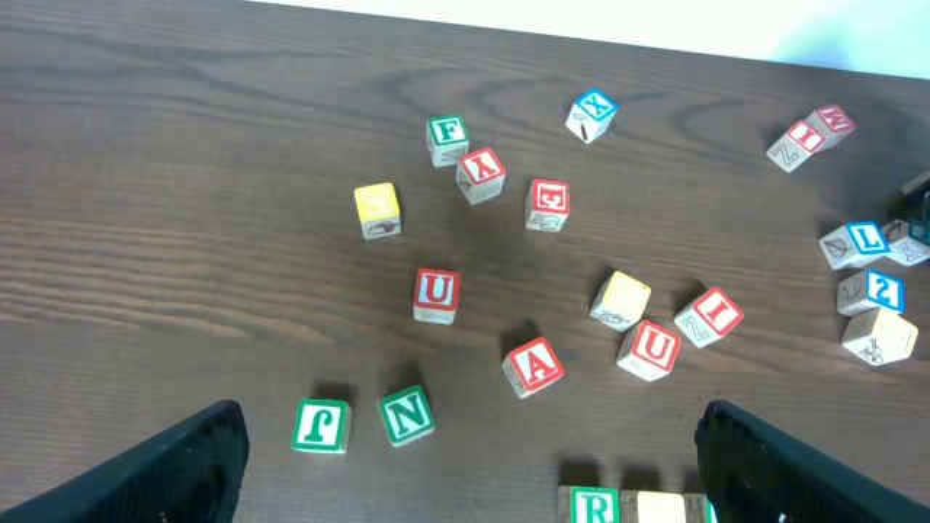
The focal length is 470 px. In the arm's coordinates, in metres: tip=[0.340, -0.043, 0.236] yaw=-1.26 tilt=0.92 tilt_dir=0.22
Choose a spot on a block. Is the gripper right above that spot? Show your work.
Block: pixel (534, 371)
Going straight down, the gripper lands at: (424, 475)
Offset right in the image ≈ 0.070 m
Offset up in the image ≈ 0.063 m
Image right, in the arm's axes = (cos(yaw), sin(yaw)) = (cos(-1.26), sin(-1.26)) = (0.306, -0.952)
Image up, in the arm's axes = (-sin(yaw), cos(yaw)) = (0.952, 0.306)
Move = offset right * image right + offset up * image up = 0.070 * (0.306, -0.952) + 0.063 * (0.952, 0.306) = (0.081, -0.047) m
New position = tip + move = (0.340, -0.043) + (0.081, -0.047) = (0.421, -0.090) m
Length of the move = sqrt(0.081^2 + (-0.047)^2) = 0.094 m
Lined up (within 0.02 m)? 0.094 >= 0.02, so no
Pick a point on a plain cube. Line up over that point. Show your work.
Plain cube: pixel (618, 307)
Going straight down, the gripper lands at: (424, 475)
Offset right in the image ≈ 0.134 m
Offset up in the image ≈ 0.111 m
Image right, in the arm's axes = (cos(yaw), sin(yaw)) = (cos(-1.26), sin(-1.26)) = (0.306, -0.952)
Image up, in the arm's axes = (-sin(yaw), cos(yaw)) = (0.952, 0.306)
Move = offset right * image right + offset up * image up = 0.134 * (0.306, -0.952) + 0.111 * (0.952, 0.306) = (0.147, -0.094) m
New position = tip + move = (0.340, -0.043) + (0.147, -0.094) = (0.487, -0.137) m
Length of the move = sqrt(0.147^2 + (-0.094)^2) = 0.174 m
Lined up before moving (within 0.02 m)? 0.174 >= 0.02, so no
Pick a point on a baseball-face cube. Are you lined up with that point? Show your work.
Baseball-face cube: pixel (480, 175)
Going straight down, the gripper lands at: (424, 475)
Offset right in the image ≈ 0.034 m
Offset up in the image ≈ 0.219 m
Image right, in the arm's axes = (cos(yaw), sin(yaw)) = (cos(-1.26), sin(-1.26)) = (0.306, -0.952)
Image up, in the arm's axes = (-sin(yaw), cos(yaw)) = (0.952, 0.306)
Move = offset right * image right + offset up * image up = 0.034 * (0.306, -0.952) + 0.219 * (0.952, 0.306) = (0.219, 0.035) m
New position = tip + move = (0.340, -0.043) + (0.219, 0.035) = (0.559, -0.008) m
Length of the move = sqrt(0.219^2 + 0.035^2) = 0.222 m
Lined up (within 0.02 m)? 0.222 >= 0.02, so no
